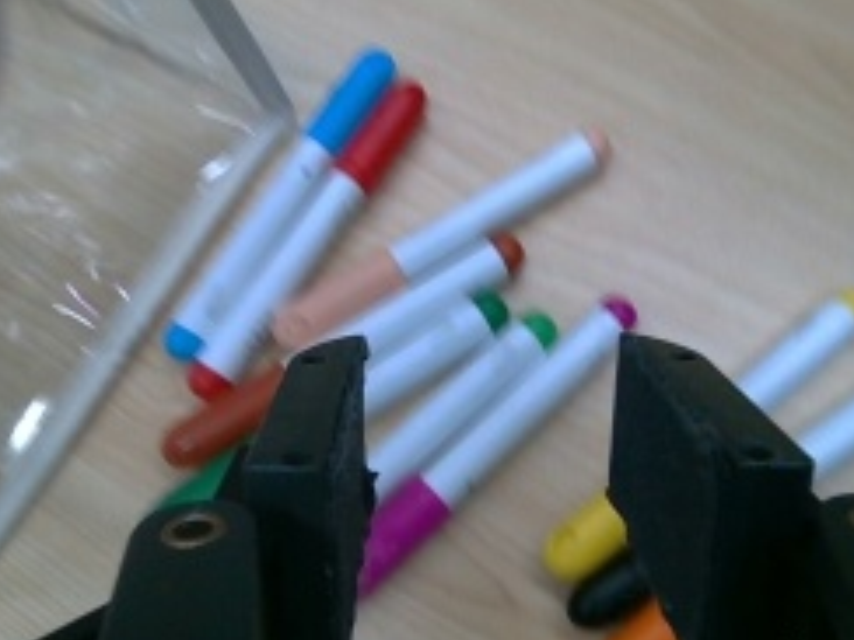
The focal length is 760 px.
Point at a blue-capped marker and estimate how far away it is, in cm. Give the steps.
Position in the image: (358, 92)
Endpoints: (171, 355), (387, 53)
Size in pixels = √((387 − 171)² + (355 − 53)²) = 371 px
True size ≈ 13.4 cm
Distance from the camera = focal length × true size / size in pixels = 760 × 13.4 / 371 = 27.5 cm
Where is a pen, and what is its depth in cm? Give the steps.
Position in the image: (572, 159)
Endpoints: (274, 336), (606, 141)
Size in pixels = √((606 − 274)² + (336 − 141)²) = 385 px
True size ≈ 13.5 cm
Distance from the camera = focal length × true size / size in pixels = 760 × 13.5 / 385 = 26.6 cm
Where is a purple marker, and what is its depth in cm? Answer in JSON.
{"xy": [414, 512], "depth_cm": 23.2}
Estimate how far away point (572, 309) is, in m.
0.264
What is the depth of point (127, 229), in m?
0.279
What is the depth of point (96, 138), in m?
0.292
